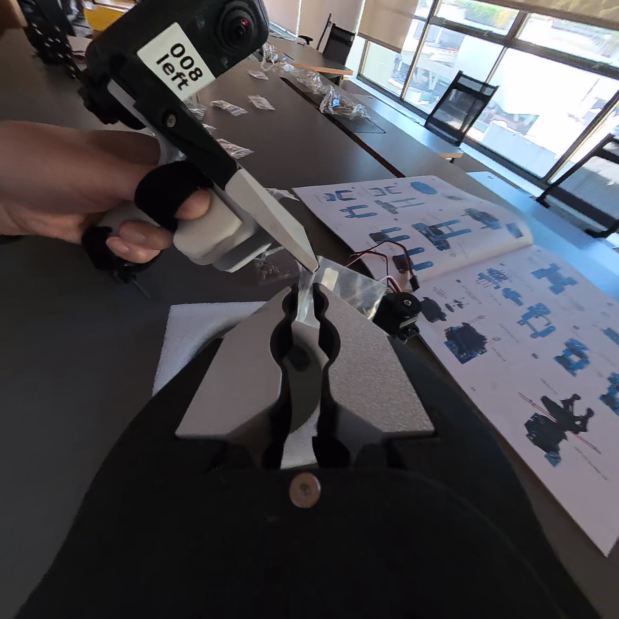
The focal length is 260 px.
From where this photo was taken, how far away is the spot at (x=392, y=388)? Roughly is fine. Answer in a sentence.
Along the camera's viewing axis, the spot at (x=392, y=388) is 76mm out.
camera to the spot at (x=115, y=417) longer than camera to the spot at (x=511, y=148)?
No
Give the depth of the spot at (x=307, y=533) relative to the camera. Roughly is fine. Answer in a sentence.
From the lens, the spot at (x=307, y=533) is about 45mm away.
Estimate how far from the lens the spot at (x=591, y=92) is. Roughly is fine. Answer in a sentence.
The depth of the spot at (x=591, y=92) is 2277mm.
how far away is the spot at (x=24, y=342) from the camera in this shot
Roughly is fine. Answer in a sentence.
The z-distance from the camera to the spot at (x=24, y=342) is 167mm.
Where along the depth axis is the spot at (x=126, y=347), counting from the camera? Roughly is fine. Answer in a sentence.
The distance from the camera to the spot at (x=126, y=347) is 177mm.
